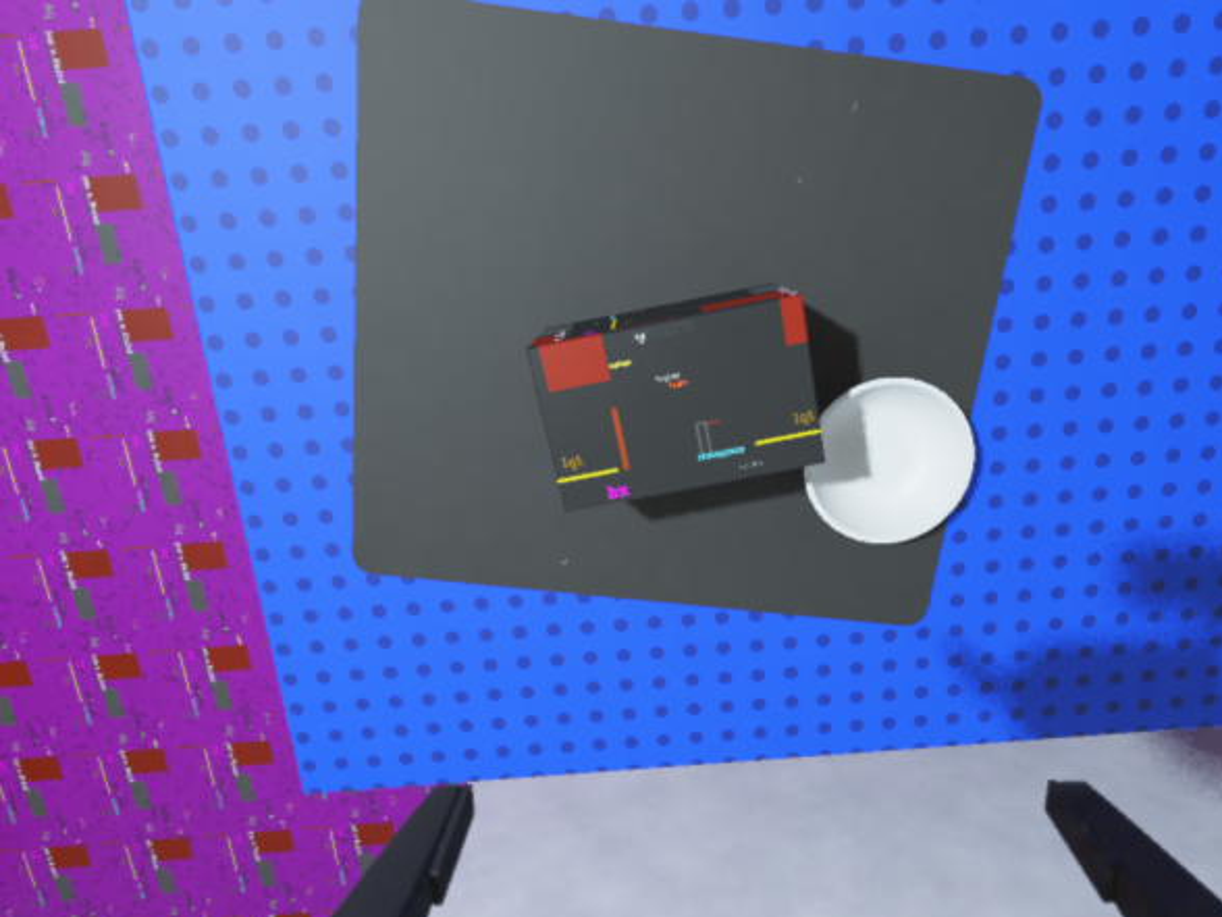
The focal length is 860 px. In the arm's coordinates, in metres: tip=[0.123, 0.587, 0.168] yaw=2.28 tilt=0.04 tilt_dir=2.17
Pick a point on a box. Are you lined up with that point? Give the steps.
Box: pixel (678, 396)
Where the gripper would land: (678, 413)
Gap right in the image ≈ -0.001 m
Gap up in the image ≈ 0.007 m
Image right, in the arm's axes = (cos(yaw), sin(yaw)) = (cos(2.28), sin(2.28)) = (-0.651, 0.759)
Image up, in the arm's axes = (-sin(yaw), cos(yaw)) = (-0.759, -0.651)
Move = gap right · image right + gap up · image up = -0.001 · (-0.651, 0.759) + 0.007 · (-0.759, -0.651) = (-0.005, -0.005) m
Target = tip + move = (0.123, 0.587) + (-0.005, -0.005) = (0.118, 0.582) m
Distance to move = √((-0.005)² + (-0.005)²) = 0.007 m
Lined up (within 0.02 m)? 0.007 < 0.02, so yes
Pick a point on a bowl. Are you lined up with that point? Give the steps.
Bowl: pixel (890, 460)
Where the gripper would land: (678, 413)
Gap right in the image ≈ 0.118 m
Gap up in the image ≈ -0.046 m
Image right, in the arm's axes = (cos(yaw), sin(yaw)) = (cos(2.28), sin(2.28)) = (-0.651, 0.759)
Image up, in the arm's axes = (-sin(yaw), cos(yaw)) = (-0.759, -0.651)
Move = gap right · image right + gap up · image up = 0.118 · (-0.651, 0.759) + (-0.046) · (-0.759, -0.651) = (-0.042, 0.120) m
Target = tip + move = (0.123, 0.587) + (-0.042, 0.120) = (0.081, 0.707) m
Distance to move = √((-0.042)² + 0.120²) = 0.127 m
Lined up (within 0.02 m)? 0.127 ≥ 0.02, so no
